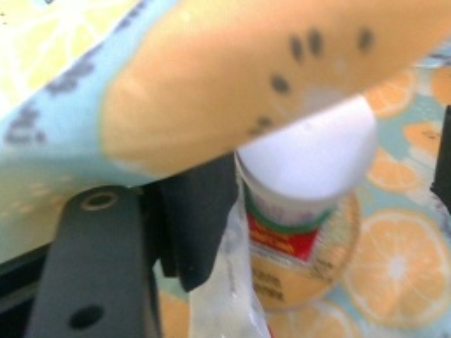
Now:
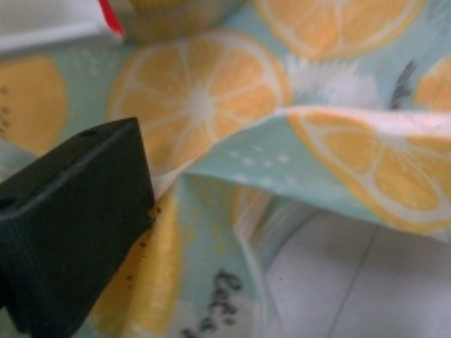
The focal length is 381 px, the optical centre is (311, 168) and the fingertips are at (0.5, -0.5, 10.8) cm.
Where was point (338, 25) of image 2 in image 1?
[397, 295]
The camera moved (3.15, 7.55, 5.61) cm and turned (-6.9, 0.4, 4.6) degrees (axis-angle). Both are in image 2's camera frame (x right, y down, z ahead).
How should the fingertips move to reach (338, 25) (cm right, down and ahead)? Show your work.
Match in image 1: (397, 295)
Lens distortion: small
With the camera's turn undone = (397, 295) rotated by (6.9, -0.4, -4.6) degrees = (399, 239)
Parallax in y = 239 - 25 = 214 px
Pixels from centre = 239 - 168 = 71 px
Depth = (focal length * move down - pixels from centre * move ahead) / parallax = (381 * 7.55 - 71 * 5.61) / 214 = (2876.55 - 398.31) / 214 = 2478.24 / 214 = 11.6 cm
Right of the camera = (x - centre x) * depth / focal length = (338 - 311) * 11.6 / 381 = 0.8 cm
Down from the camera = (y - centre y) * depth / focal length = (25 - 168) * 11.6 / 381 = -4.4 cm
From the fingertips = (right, down, depth) - fingertips = (0.8, -4.4, 11.6) - (0.5, -0.5, 10.8) = (0.3, -3.9, 0.8) cm
Is that point where the fingertips would close? no
